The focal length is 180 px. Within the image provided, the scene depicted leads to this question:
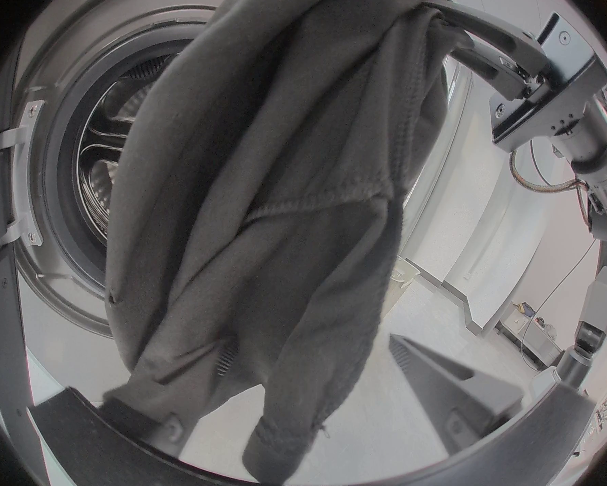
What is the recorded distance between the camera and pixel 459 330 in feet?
3.513

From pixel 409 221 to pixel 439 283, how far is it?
0.931 metres

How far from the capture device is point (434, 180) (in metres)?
1.697

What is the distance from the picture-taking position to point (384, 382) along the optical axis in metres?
0.511

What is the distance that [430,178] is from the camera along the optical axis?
5.524ft

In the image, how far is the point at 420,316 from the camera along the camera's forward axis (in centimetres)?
107.7

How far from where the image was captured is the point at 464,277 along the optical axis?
69.08 inches

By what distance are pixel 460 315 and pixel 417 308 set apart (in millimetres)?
812

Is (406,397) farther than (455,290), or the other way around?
(455,290)

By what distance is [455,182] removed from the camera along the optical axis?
5.419 ft

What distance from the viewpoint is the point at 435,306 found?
4.324 feet

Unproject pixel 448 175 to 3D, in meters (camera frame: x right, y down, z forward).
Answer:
(1.776, -0.842, 1.703)

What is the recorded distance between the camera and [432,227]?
1.896 metres

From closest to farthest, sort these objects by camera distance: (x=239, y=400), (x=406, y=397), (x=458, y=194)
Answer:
(x=239, y=400) < (x=406, y=397) < (x=458, y=194)

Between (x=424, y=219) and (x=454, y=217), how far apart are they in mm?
385

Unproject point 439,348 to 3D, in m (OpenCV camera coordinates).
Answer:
(0.814, 0.636, 0.786)

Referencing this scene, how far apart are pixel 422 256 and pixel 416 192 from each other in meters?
0.824

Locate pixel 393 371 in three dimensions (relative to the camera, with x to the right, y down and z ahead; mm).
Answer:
(365, 528, 570)

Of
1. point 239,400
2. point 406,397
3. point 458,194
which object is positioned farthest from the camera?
point 458,194

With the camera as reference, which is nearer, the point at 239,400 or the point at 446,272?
the point at 239,400

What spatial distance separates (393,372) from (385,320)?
34.5 centimetres

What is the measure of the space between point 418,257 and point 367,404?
6.896 ft

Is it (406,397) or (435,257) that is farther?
(435,257)
